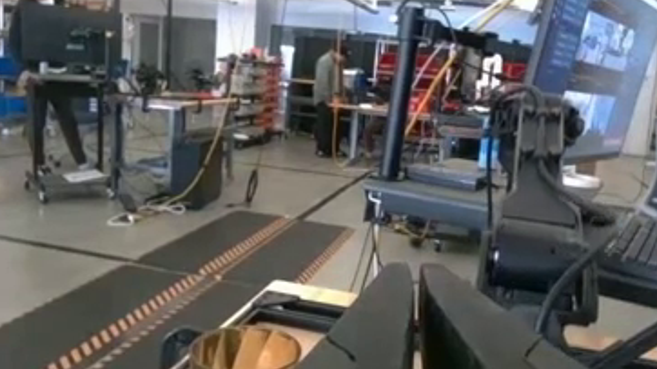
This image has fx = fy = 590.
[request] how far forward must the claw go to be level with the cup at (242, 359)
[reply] Around 33.5 centimeters forward.
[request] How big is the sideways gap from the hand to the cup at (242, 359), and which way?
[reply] 11.7 centimeters to the left to line up with the cup at (242, 359).
